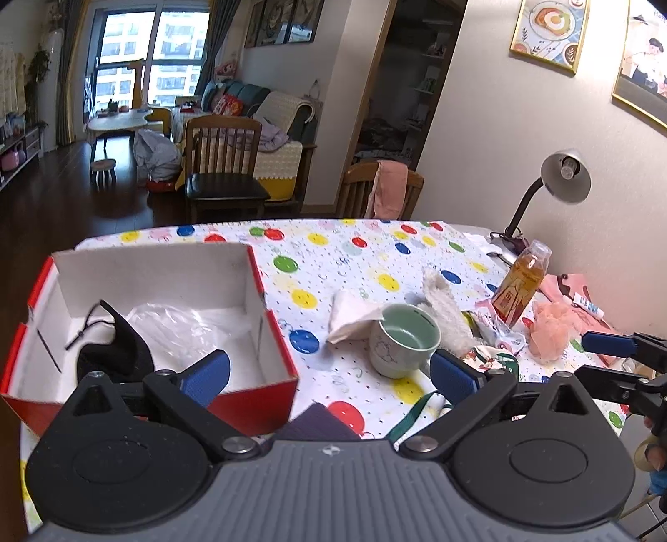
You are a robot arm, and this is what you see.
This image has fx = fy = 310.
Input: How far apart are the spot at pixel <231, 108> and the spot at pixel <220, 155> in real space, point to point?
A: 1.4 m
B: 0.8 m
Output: A
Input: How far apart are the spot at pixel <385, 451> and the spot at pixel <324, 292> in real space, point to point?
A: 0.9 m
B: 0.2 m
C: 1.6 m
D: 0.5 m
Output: D
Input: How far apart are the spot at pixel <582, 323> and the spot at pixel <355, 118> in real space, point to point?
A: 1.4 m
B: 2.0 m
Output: B
